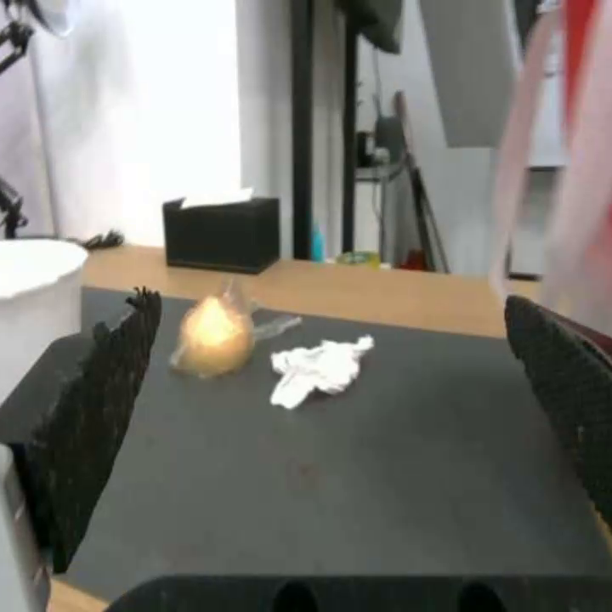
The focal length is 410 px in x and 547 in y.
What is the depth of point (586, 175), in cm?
17.3
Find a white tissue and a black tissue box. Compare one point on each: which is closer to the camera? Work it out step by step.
White tissue: at (325, 368), depth ≈ 41.8 cm
Black tissue box: at (223, 236), depth ≈ 80.9 cm
Comparison: 41.8 < 80.9
Answer: white tissue
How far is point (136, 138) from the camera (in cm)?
99.1
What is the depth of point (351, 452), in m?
0.343
